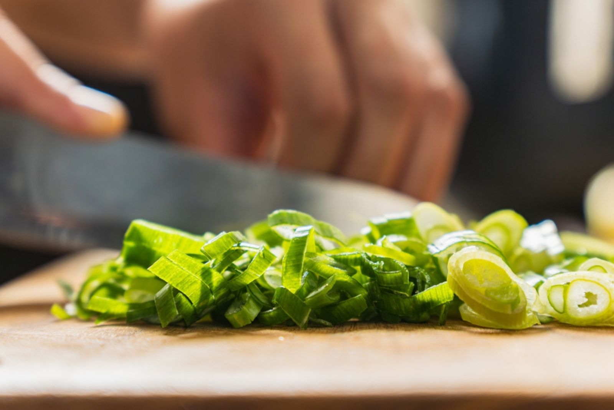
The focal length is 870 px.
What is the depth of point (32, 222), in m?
0.283
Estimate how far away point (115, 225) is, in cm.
29.4
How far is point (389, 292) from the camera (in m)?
0.197
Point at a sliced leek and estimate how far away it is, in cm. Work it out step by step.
Position in the image: (491, 288)
Endpoints: (452, 256), (534, 323)
Size in pixels = √((534 − 452)² + (323 − 256)²) = 106 px
Actual size ≈ 2.4 cm
Depth = focal length × actual size ÷ size in pixels = 870 × 2.4 ÷ 106 = 19.7 cm
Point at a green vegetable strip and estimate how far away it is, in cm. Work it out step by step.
Position in the image: (155, 242)
Endpoints: (123, 245), (204, 239)
Size in pixels = √((204 − 123)² + (245 − 239)²) = 81 px
Actual size ≈ 1.9 cm
Depth = focal length × actual size ÷ size in pixels = 870 × 1.9 ÷ 81 = 20.4 cm
